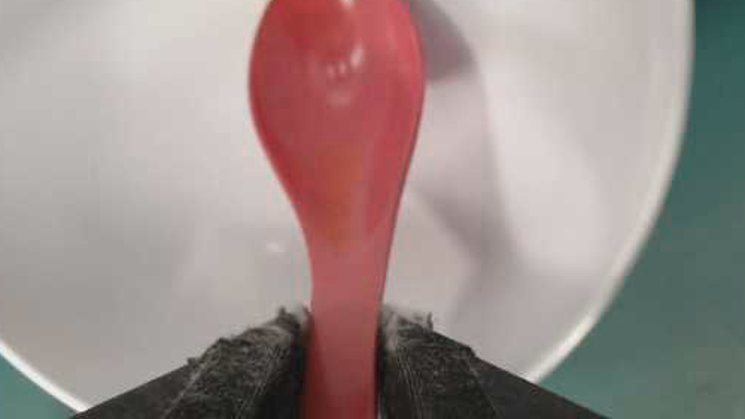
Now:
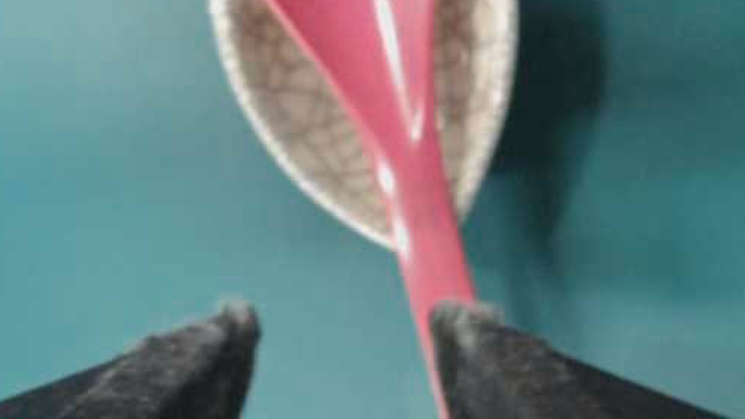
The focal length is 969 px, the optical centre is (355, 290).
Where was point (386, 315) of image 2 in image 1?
out of view
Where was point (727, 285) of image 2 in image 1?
out of view
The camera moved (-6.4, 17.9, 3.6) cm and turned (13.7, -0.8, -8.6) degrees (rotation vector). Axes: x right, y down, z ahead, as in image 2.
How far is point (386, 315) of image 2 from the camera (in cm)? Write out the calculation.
In image 1: out of view, so can't triangulate
Depth ≈ 23.0 cm
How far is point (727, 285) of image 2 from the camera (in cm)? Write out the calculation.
In image 1: out of view, so can't triangulate
Depth ≈ 20.7 cm
